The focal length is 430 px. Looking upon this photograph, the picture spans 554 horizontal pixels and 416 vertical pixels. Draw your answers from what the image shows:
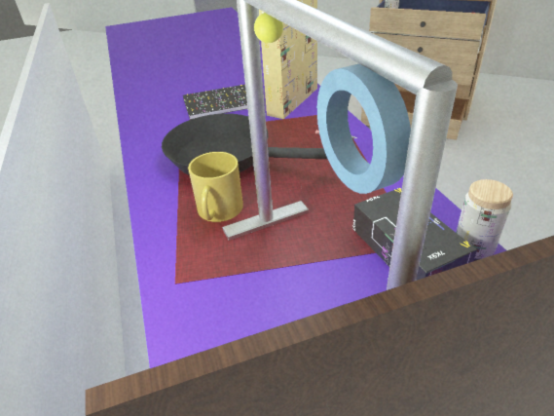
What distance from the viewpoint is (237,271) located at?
707 mm

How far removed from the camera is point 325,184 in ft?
2.892

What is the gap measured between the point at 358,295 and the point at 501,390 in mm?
216

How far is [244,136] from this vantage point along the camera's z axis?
104.6 centimetres

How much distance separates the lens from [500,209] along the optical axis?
637 millimetres

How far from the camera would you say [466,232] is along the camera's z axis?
2.228ft

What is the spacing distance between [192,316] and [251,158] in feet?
1.264

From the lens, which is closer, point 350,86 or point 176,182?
point 350,86

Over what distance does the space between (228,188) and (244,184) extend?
0.419 ft

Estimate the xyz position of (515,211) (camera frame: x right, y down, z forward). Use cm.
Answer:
(104.1, 1.7, 189.7)

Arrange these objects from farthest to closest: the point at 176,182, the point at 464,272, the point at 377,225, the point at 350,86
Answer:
1. the point at 176,182
2. the point at 377,225
3. the point at 464,272
4. the point at 350,86

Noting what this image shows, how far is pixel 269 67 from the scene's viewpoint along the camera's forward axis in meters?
1.049

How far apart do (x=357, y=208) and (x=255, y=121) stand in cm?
22.6

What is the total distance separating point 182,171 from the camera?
3.110ft

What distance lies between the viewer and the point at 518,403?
1.997 ft

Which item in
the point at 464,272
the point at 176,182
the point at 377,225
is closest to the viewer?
the point at 464,272

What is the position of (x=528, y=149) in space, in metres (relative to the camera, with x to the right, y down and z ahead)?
(1.317, -0.307, 2.277)

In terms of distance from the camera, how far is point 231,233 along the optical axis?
76.3cm

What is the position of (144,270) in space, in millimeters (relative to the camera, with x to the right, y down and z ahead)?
(-222, 104, 722)

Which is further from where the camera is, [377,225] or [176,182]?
[176,182]

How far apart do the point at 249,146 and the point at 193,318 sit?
0.483 metres

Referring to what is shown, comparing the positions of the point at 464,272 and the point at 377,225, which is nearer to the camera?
the point at 464,272

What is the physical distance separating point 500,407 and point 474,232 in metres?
0.246
